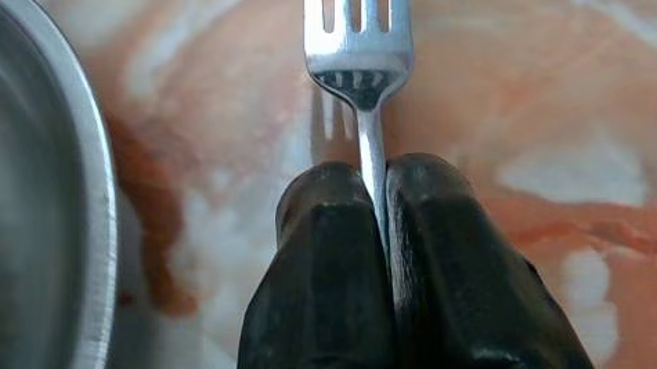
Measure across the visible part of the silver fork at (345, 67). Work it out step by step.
Actual size ≈ 2.4 cm
Endpoints: (307, 67), (411, 67)
Size in the image = 411 - 307 = 104 px
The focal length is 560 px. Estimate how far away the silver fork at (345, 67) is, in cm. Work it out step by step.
Depth = focal length · actual size / size in the image = 560 · 2.4 / 104 = 12.9 cm
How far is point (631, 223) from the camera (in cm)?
12.5
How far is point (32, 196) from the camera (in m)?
0.131
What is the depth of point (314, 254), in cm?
6.7
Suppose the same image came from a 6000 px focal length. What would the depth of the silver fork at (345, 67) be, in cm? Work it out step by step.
Depth = focal length · actual size / size in the image = 6000 · 2.4 / 104 = 138.5 cm
